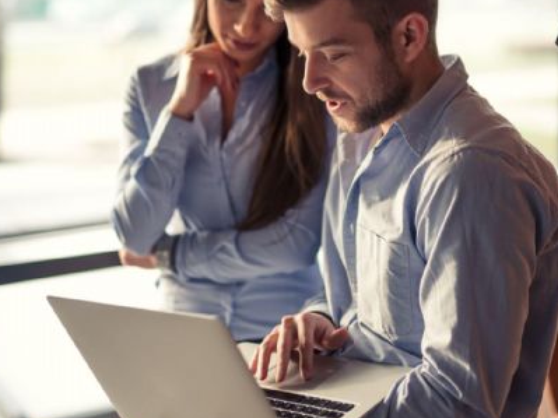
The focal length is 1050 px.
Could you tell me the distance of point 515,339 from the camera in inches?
50.8

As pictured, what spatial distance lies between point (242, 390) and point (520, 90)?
3141mm

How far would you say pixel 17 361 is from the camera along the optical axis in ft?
11.2

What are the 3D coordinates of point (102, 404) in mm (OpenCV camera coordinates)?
(-587, 652, 3525)

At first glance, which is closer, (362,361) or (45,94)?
(362,361)

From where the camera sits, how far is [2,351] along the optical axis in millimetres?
3387

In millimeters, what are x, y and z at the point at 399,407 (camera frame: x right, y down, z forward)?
(153, 252, 1338)

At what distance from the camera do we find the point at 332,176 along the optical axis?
1727 millimetres

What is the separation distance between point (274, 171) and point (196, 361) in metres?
0.76

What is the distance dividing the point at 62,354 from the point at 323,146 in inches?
70.3

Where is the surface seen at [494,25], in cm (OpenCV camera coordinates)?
(84, -71, 405)

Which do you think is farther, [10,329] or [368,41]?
[10,329]

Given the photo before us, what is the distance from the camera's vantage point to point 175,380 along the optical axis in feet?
4.36

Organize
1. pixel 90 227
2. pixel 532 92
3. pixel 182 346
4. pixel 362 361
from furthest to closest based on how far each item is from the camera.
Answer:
pixel 532 92
pixel 90 227
pixel 362 361
pixel 182 346

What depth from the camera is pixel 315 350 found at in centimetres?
160

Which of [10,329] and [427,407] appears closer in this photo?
[427,407]

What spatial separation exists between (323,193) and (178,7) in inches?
64.4

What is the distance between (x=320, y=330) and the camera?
1.58m

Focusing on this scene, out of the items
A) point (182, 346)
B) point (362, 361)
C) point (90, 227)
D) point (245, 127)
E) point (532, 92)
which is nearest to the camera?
point (182, 346)

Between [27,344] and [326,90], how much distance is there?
223 centimetres

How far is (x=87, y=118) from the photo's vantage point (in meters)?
3.38

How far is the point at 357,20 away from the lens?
141cm

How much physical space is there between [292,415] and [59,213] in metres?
2.05
